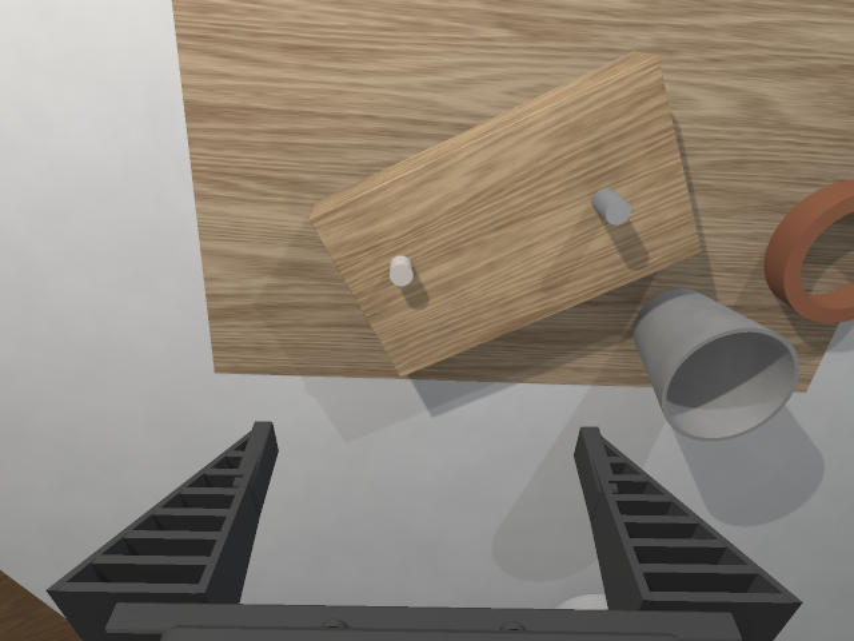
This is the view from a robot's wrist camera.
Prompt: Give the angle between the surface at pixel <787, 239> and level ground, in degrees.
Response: 89

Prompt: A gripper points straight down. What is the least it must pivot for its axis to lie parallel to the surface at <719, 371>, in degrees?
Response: 9

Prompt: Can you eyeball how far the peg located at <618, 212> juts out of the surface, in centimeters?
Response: 2.5

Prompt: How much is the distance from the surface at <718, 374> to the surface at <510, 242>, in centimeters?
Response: 19.4

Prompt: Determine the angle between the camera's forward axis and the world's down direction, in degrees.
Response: 29

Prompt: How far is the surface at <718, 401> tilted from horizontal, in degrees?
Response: 81

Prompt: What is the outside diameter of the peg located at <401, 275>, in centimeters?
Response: 1.4

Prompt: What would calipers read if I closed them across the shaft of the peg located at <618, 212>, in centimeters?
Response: 1.5

